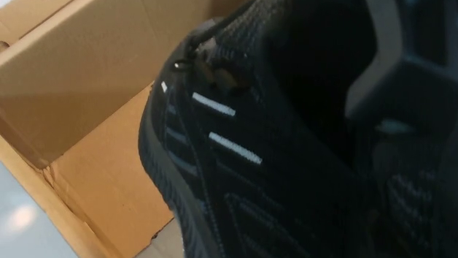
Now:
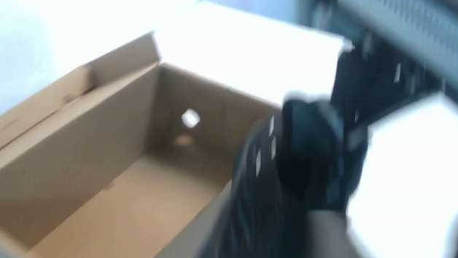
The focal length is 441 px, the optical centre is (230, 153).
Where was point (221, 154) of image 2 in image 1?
hidden
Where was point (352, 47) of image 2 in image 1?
moved
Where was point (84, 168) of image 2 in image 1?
[123, 60]
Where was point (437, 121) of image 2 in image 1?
out of view
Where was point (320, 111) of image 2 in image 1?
moved
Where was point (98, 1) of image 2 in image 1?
out of view
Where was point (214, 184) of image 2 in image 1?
hidden
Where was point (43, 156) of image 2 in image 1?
[67, 46]
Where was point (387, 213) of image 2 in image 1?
out of view
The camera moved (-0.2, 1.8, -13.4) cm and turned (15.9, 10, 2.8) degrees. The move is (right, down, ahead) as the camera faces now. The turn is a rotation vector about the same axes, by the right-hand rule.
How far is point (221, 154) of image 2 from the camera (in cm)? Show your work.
Same point in image 1: hidden, so can't triangulate
Depth by eye ≈ 65.5 cm
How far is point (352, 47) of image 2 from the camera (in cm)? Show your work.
Same point in image 1: it moved, so can't triangulate
Depth by eye ≈ 26.9 cm
